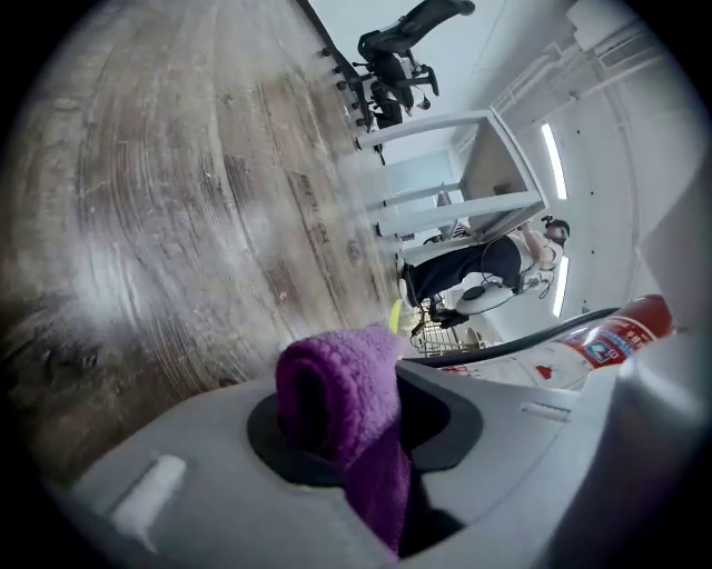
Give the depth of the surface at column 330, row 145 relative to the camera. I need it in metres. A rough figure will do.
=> 0.35 metres
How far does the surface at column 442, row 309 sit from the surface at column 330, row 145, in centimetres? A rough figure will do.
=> 380 centimetres
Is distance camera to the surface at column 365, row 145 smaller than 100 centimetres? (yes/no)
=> yes
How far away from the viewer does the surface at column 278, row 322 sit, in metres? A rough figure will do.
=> 0.13 metres
